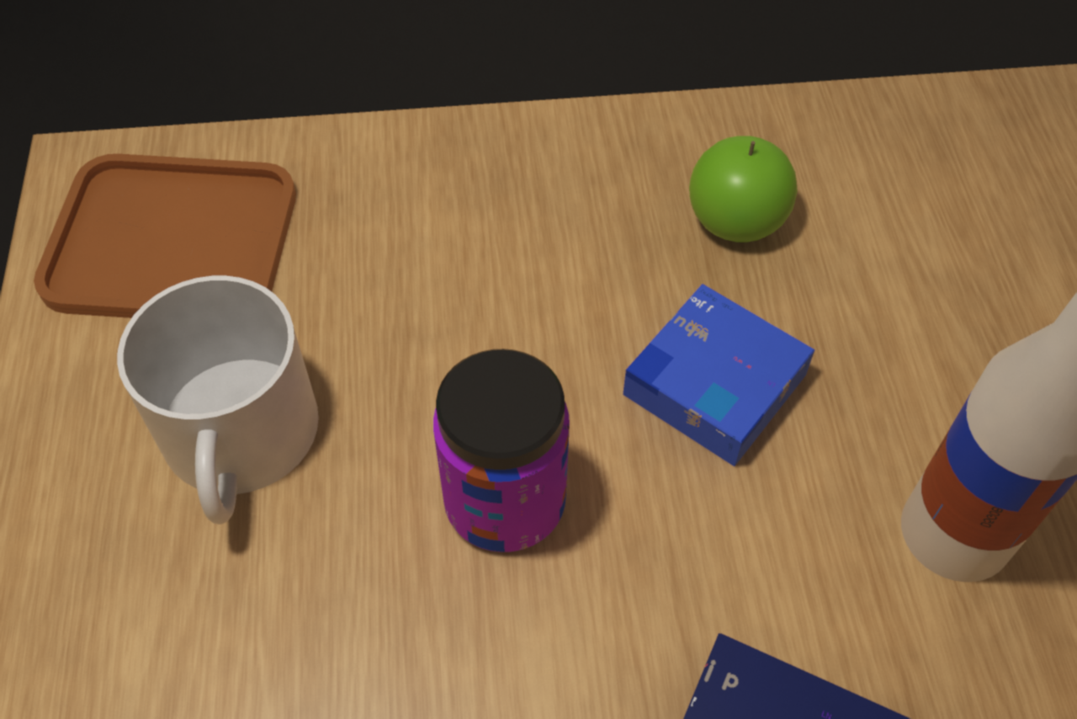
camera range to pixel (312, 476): 64.4 cm
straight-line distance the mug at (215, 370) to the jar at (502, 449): 23.0 cm
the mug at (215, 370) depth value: 67.9 cm
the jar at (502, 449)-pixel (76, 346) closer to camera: the jar at (502, 449)
